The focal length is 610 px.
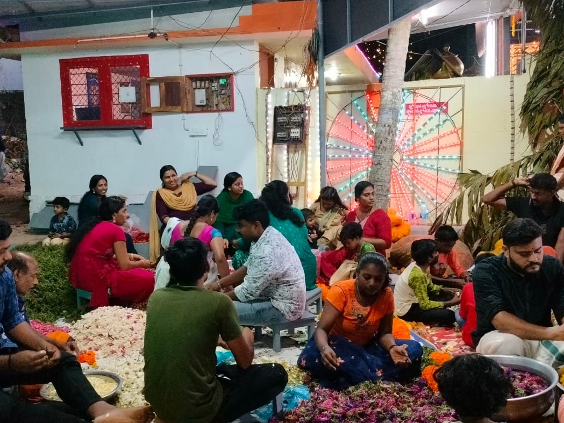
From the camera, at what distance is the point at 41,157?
11674 millimetres

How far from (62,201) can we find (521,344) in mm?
6399

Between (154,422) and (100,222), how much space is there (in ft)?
10.3

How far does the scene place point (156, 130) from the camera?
37.4 feet

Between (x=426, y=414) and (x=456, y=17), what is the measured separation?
421 inches

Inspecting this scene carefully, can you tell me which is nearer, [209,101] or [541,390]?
[541,390]

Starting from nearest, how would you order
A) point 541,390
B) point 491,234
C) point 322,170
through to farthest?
1. point 541,390
2. point 491,234
3. point 322,170

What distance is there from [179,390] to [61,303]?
4.09 meters

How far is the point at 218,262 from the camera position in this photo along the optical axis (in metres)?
5.73

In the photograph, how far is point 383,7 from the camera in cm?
696

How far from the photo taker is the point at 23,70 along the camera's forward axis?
37.5 ft

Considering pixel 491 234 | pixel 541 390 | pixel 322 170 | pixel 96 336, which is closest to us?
pixel 541 390

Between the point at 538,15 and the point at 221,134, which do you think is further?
the point at 221,134

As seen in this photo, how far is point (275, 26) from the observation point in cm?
1052

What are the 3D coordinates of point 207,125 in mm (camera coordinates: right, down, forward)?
(-1389, -1597, 11273)

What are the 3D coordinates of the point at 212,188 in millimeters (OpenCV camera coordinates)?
(-1091, -353, 9482)

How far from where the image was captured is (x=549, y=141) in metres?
7.64

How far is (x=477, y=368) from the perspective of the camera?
2486mm

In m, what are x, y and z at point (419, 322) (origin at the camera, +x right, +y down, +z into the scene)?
(1.35, 1.10, 6.12)

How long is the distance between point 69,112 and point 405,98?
21.3 feet

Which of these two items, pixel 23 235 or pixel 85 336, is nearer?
pixel 85 336

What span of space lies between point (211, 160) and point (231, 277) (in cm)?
618

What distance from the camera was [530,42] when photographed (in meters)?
16.0
